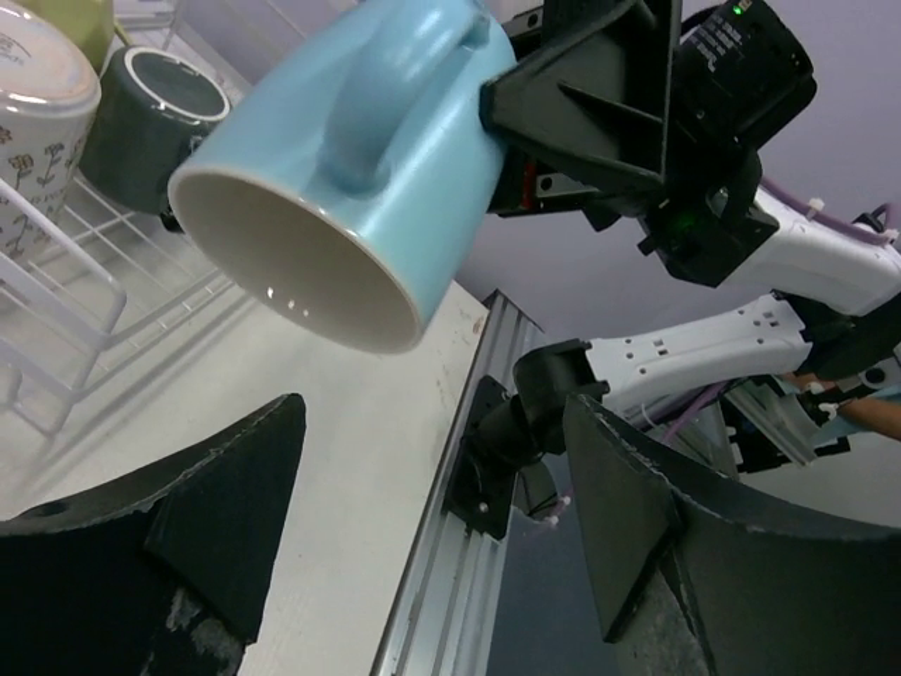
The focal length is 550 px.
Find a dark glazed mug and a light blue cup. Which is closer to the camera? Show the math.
Dark glazed mug: at (161, 106), depth ≈ 36.0 cm
Light blue cup: at (335, 196), depth ≈ 12.9 cm
Compare the depths: 12.9 < 36.0
Closer: light blue cup
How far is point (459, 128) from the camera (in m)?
0.152
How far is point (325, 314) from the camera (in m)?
0.184
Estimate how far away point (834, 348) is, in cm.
47.3
